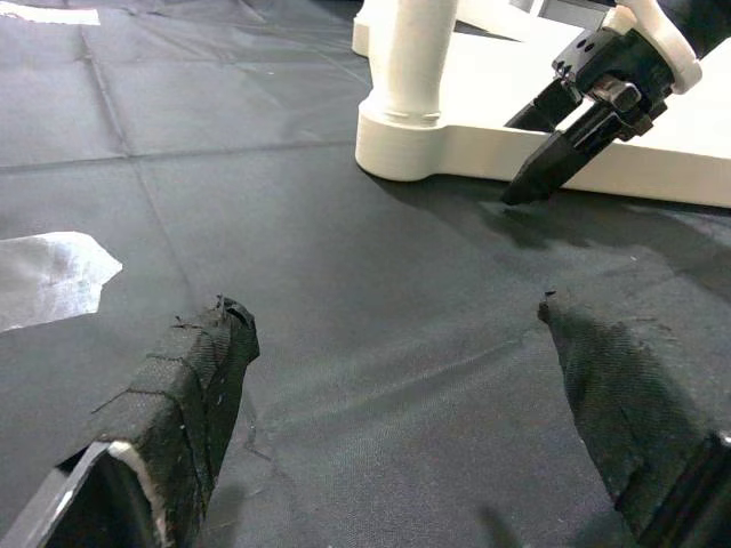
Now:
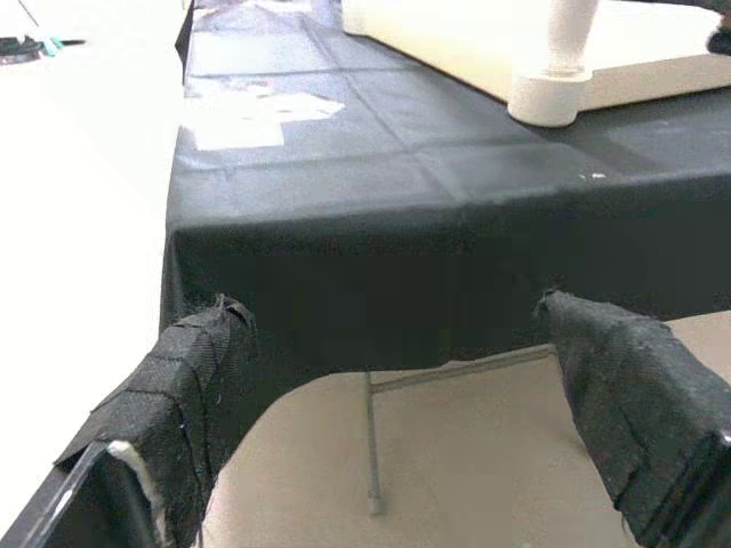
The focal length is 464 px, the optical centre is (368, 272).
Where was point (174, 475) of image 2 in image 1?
on the gripper
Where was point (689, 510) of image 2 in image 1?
on the gripper
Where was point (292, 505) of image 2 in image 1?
out of view
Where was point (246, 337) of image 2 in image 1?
on the gripper
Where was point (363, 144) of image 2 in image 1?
hidden
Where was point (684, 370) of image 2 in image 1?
on the gripper
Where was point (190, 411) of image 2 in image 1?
on the gripper
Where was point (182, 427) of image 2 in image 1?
on the gripper
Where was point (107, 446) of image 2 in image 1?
on the gripper
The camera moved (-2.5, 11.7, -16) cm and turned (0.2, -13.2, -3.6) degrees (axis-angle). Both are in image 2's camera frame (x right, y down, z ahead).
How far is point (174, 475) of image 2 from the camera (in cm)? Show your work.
In image 1: it moves with the camera, so can't triangulate
Depth by eye ≈ 6.7 cm
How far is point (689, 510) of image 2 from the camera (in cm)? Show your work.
In image 1: it moves with the camera, so can't triangulate
Depth by eye ≈ 6.3 cm
